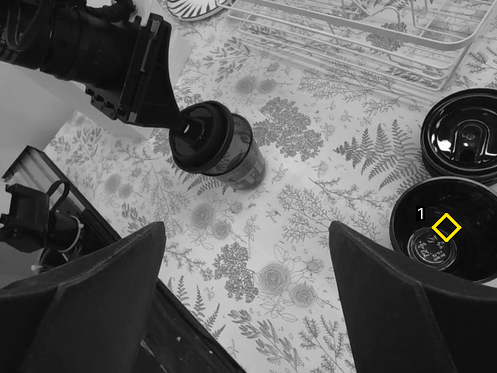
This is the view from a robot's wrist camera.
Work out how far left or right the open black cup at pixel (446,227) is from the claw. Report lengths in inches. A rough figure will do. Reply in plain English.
Measured left/right from the fingertips, the open black cup at pixel (446,227) sits 8 in to the right.
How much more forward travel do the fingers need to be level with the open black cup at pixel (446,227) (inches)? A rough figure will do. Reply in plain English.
The approach depth from the fingertips to the open black cup at pixel (446,227) is about 4 in.
